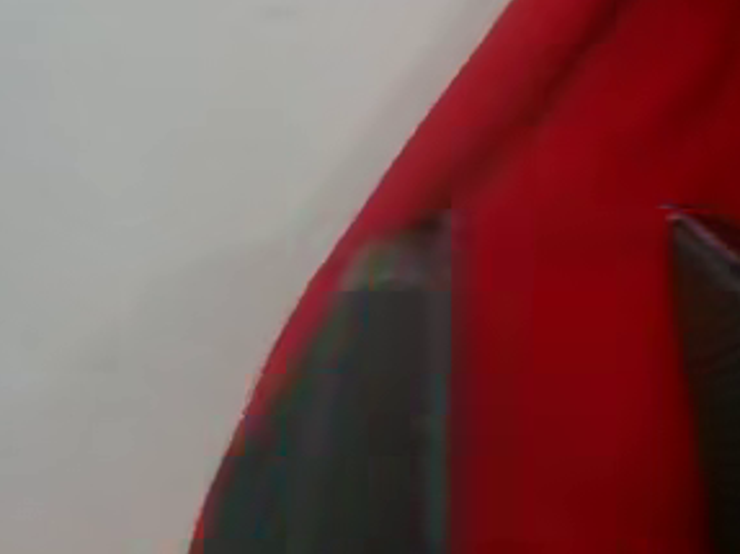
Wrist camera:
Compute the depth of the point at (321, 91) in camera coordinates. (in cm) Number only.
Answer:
11.9
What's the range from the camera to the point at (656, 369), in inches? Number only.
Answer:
3.5
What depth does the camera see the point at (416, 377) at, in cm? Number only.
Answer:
7.0
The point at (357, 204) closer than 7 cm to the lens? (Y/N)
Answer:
N
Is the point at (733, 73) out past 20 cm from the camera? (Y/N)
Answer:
N
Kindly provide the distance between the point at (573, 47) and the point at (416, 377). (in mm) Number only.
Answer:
49
